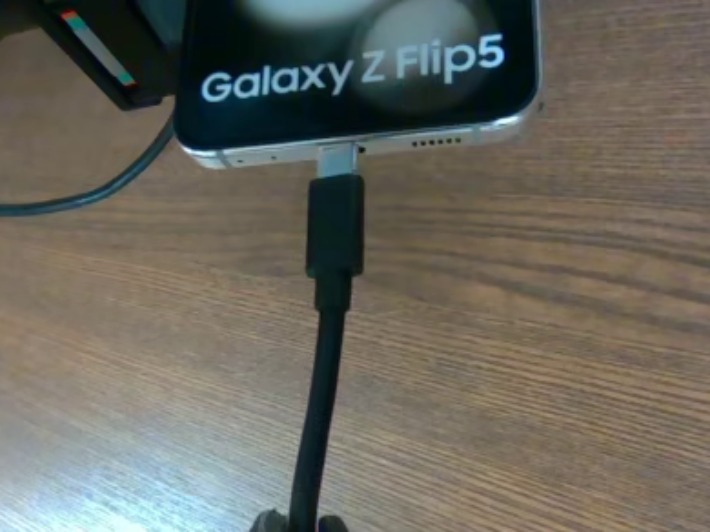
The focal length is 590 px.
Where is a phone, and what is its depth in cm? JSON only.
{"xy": [394, 75], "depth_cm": 11.0}
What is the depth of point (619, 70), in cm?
21.0
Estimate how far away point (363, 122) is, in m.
0.110
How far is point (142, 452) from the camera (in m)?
0.300
